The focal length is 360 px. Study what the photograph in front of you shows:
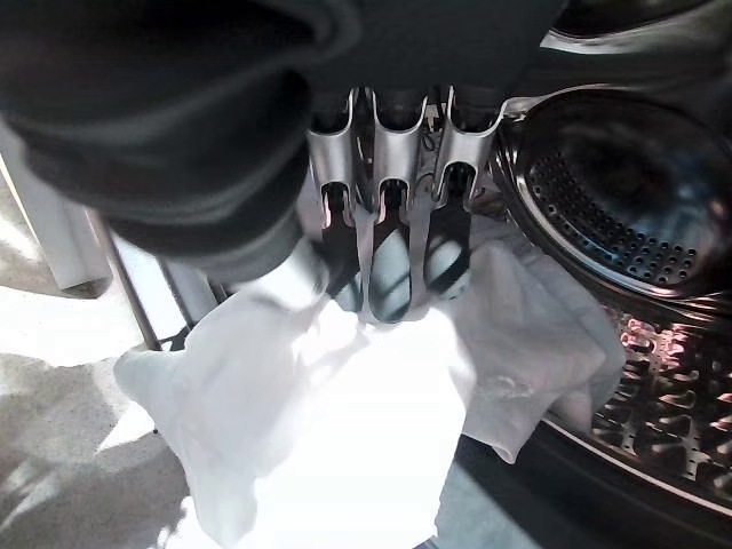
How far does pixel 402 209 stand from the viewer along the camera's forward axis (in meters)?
0.12

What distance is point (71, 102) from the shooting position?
0.147ft

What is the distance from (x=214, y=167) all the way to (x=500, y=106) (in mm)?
69

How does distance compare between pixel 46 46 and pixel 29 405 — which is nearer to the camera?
pixel 46 46

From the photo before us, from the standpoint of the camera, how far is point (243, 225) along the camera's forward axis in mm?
72

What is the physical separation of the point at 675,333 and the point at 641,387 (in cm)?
12.1

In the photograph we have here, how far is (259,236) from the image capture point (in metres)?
0.08

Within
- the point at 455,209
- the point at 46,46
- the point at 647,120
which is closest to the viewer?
the point at 46,46

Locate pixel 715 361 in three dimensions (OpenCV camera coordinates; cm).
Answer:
(43.0, 8.2, 41.9)

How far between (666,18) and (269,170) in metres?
0.39

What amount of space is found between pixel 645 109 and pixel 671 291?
0.25 m

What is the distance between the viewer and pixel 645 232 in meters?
0.50

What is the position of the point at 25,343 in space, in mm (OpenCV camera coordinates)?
(-456, 73, 510)

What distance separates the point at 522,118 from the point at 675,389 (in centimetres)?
39.0

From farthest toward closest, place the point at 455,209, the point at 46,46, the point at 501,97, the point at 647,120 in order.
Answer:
1. the point at 647,120
2. the point at 455,209
3. the point at 501,97
4. the point at 46,46

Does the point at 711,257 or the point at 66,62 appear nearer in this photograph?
the point at 66,62

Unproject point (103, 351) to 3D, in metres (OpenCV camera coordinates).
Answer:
(-0.366, 0.089, 0.541)

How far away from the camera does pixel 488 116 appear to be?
9.0cm

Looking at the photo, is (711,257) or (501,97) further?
(711,257)

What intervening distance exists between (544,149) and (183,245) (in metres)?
0.58

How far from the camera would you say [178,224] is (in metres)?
0.07

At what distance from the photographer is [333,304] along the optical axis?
13.0 cm

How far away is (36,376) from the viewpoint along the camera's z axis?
504 mm
